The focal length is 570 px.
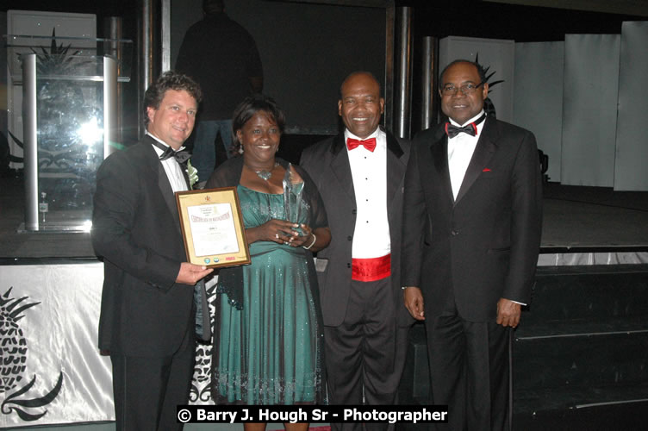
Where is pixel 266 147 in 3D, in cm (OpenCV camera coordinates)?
(-26, -31, 260)

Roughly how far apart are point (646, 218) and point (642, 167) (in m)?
4.33

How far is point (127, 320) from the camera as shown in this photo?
2.17 m

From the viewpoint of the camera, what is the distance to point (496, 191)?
8.33 feet

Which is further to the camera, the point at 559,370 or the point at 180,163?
the point at 559,370

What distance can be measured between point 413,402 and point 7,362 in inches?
97.0

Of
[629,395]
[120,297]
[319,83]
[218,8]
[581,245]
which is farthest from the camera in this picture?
[319,83]

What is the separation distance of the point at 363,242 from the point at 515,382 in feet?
5.11

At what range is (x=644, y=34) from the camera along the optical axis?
9.82 metres

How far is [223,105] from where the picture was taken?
17.1 ft

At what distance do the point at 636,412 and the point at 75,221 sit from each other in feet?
14.8

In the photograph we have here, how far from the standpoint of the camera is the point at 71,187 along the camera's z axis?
4992 mm

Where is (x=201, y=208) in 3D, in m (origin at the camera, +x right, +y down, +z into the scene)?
(-0.48, -0.03, 2.21)

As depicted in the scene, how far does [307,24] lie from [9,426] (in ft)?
17.6

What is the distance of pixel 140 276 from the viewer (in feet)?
6.93

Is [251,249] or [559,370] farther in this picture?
[559,370]

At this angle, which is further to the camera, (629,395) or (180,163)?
(629,395)

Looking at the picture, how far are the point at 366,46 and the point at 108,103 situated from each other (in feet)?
11.6

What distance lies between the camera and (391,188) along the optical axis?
281cm

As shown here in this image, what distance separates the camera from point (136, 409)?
2.18 metres

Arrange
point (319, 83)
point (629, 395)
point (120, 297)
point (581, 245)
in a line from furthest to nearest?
point (319, 83)
point (581, 245)
point (629, 395)
point (120, 297)

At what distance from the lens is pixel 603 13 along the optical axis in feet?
33.2

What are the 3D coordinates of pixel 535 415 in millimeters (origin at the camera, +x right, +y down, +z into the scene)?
(1215, 1150, 3275)
